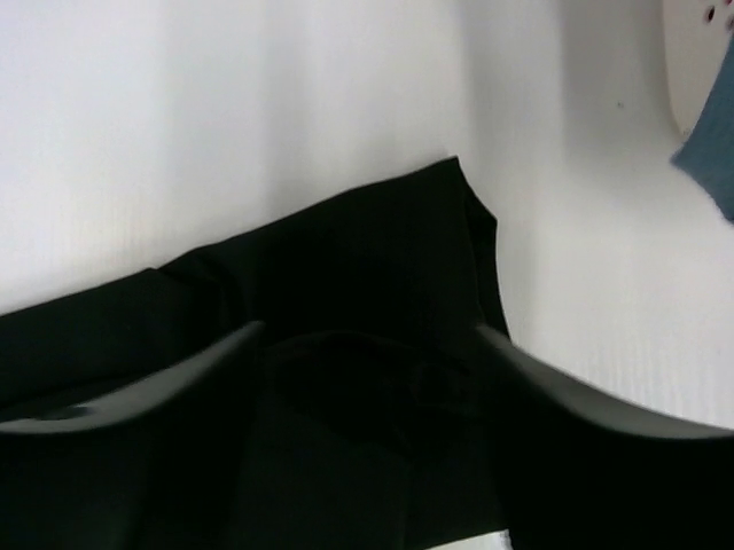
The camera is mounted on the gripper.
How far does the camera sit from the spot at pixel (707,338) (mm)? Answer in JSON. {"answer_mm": 219}
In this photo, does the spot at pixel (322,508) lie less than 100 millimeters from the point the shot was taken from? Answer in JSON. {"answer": false}
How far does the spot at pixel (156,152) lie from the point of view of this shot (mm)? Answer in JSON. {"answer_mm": 231}
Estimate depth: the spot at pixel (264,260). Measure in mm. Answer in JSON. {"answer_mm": 207}
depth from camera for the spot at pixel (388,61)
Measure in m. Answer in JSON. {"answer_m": 0.234}
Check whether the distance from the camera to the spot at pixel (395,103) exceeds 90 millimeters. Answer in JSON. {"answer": true}
